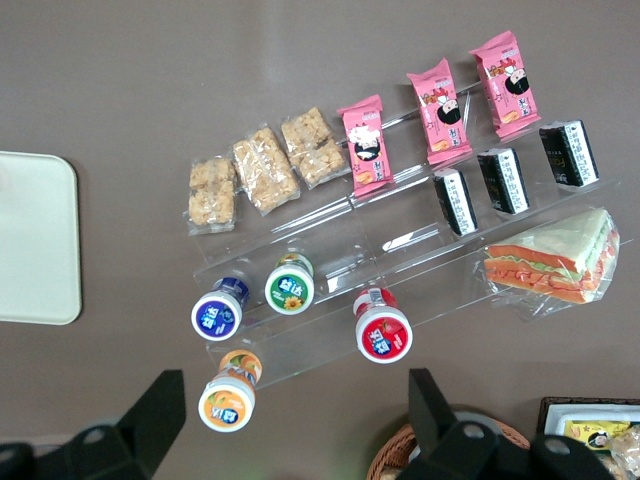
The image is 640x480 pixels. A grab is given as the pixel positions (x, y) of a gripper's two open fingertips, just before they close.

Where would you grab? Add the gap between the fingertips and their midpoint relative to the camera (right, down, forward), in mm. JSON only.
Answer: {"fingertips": [[261, 275], [322, 292]], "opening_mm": 76, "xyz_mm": [-39, 52, 464]}

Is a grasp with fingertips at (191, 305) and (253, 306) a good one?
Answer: Yes

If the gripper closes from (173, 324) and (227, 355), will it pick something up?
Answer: No

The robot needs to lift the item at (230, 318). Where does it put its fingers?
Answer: [[196, 291], [249, 326]]

